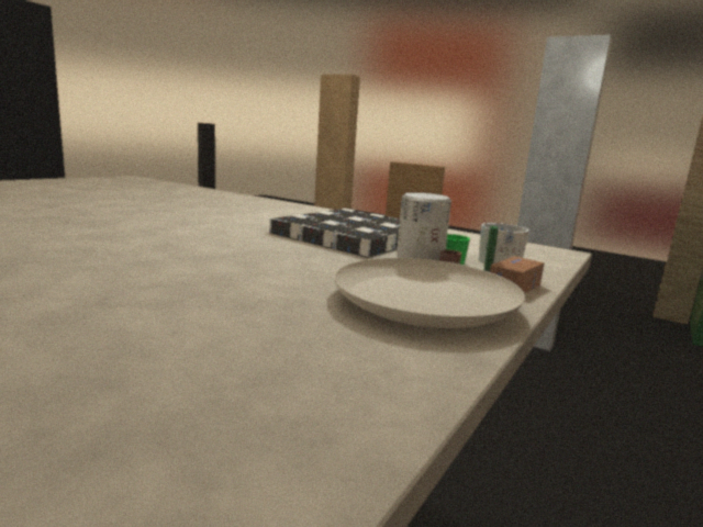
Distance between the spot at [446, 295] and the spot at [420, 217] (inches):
5.8 inches
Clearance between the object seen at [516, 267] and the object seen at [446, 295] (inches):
0.5 inches
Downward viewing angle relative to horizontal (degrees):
15 degrees
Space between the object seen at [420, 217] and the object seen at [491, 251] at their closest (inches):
2.5 inches
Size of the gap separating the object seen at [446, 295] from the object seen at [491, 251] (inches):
1.2 inches
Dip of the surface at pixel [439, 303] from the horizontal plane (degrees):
0 degrees
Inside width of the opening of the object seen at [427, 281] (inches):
8.8 inches
